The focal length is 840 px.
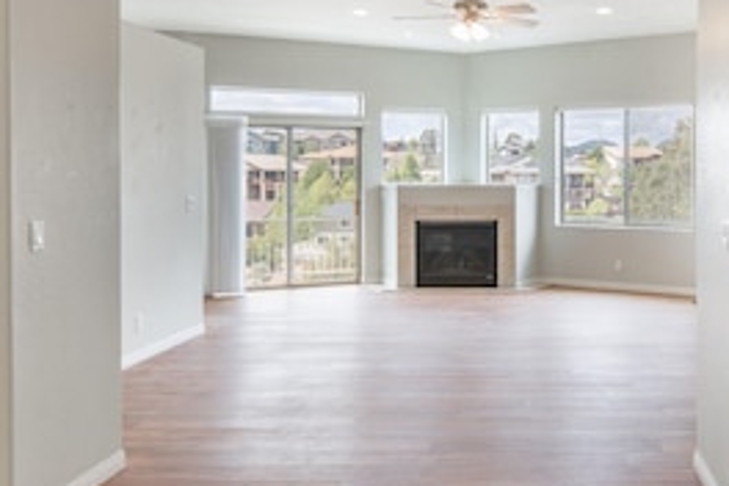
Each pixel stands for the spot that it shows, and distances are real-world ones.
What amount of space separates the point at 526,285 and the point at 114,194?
688 cm

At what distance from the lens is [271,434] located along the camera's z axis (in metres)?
4.92

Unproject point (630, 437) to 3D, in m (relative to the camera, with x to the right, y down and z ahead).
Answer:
(1.46, 1.07, 4.45)

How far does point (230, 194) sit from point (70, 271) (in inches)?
243

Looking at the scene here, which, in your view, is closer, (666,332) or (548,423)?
(548,423)

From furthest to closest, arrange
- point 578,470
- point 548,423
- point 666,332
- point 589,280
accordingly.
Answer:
point 589,280
point 666,332
point 548,423
point 578,470

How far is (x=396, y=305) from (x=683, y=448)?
5.45 metres

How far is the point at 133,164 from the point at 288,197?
162 inches

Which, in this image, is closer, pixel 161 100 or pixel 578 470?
pixel 578 470

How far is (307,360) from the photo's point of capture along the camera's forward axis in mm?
6811

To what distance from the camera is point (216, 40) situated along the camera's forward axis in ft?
34.1

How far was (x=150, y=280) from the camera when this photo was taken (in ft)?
23.8

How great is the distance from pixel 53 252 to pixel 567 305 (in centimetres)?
617

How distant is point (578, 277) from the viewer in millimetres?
10423

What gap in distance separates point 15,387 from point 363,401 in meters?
2.25

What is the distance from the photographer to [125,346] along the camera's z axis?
22.5ft

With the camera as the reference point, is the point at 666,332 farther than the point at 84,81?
Yes

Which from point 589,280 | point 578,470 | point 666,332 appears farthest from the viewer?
point 589,280

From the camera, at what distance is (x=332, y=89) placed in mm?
10761

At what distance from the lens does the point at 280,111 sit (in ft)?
35.1

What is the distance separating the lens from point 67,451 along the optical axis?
4129mm

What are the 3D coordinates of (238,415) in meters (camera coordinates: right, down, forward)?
(-0.69, 1.01, 5.36)

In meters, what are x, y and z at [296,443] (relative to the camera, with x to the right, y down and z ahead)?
(-0.31, 1.06, 4.74)
